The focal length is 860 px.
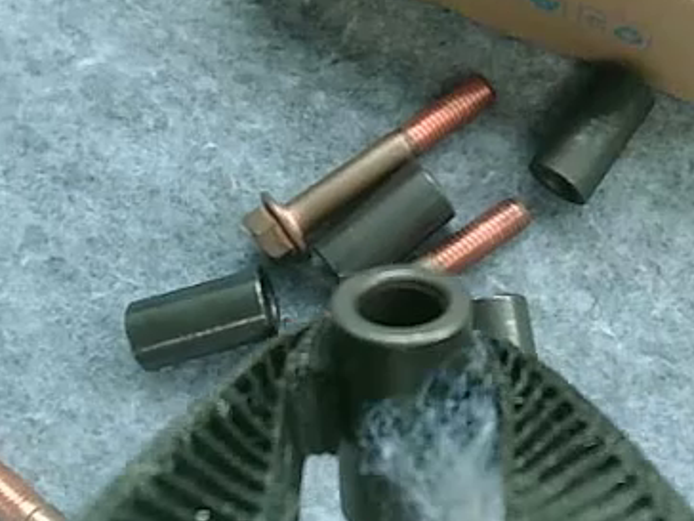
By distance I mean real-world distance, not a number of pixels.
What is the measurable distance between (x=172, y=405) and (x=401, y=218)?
0.07 meters

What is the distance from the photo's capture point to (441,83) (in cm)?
23.4

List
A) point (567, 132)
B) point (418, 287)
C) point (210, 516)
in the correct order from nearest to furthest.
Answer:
point (210, 516)
point (418, 287)
point (567, 132)

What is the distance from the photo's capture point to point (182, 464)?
0.10 meters

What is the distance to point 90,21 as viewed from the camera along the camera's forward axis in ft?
0.83

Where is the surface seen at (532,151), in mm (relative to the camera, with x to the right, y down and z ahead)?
(50, -29, 227)

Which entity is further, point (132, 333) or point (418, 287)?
point (132, 333)

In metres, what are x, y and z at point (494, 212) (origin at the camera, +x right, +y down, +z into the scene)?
(0.038, -0.012, 0.220)

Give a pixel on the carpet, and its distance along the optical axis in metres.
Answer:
[14, 109], 0.250 metres

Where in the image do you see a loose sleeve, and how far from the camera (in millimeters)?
(204, 317), 216 millimeters

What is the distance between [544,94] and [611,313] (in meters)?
0.06

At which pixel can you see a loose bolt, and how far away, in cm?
[365,172], 22.3 cm

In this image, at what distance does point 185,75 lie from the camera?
0.24m

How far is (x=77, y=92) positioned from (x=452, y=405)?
17.8cm

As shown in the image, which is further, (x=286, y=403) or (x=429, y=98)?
(x=429, y=98)

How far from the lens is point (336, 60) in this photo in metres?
0.24

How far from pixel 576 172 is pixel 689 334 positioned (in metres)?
0.05

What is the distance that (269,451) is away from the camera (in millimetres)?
102

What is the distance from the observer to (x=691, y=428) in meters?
0.21

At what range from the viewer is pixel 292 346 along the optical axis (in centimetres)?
11.8
